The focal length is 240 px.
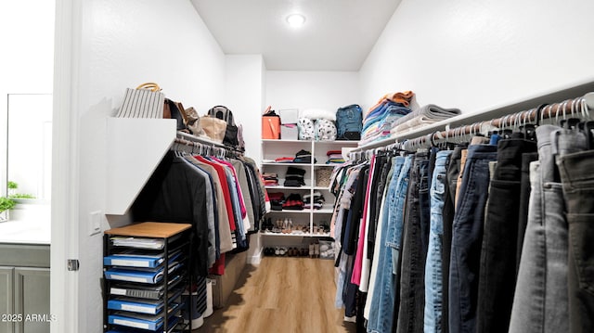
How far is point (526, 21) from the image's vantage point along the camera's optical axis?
0.96 metres

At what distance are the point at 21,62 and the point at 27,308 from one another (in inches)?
76.6

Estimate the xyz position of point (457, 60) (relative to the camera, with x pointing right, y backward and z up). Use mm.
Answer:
(934, -1405, 617)

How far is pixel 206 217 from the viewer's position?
5.05ft

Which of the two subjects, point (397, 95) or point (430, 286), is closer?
point (430, 286)

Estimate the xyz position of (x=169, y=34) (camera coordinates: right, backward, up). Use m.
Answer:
(-1.06, -1.99, 1.09)

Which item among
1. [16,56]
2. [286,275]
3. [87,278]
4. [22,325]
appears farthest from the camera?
[286,275]

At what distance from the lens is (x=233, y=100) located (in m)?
3.39

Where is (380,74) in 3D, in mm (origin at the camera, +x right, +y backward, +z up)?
(978, -2838, 1082)

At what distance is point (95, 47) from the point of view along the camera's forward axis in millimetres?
1256

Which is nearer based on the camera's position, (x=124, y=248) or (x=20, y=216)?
(x=124, y=248)

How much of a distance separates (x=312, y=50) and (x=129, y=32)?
2.23m

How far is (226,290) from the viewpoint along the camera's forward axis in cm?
242

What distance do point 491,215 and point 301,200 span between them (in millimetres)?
3174

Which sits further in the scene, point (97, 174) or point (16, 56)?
point (16, 56)

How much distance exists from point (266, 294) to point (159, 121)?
6.62ft

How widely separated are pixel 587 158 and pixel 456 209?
0.98 ft

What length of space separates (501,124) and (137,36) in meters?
2.02

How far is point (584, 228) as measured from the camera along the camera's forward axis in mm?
373

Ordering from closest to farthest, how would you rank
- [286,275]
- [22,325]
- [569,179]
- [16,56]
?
1. [569,179]
2. [22,325]
3. [16,56]
4. [286,275]

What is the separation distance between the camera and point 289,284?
275 cm

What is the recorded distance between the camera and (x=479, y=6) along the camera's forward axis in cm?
122

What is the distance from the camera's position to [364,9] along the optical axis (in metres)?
2.36
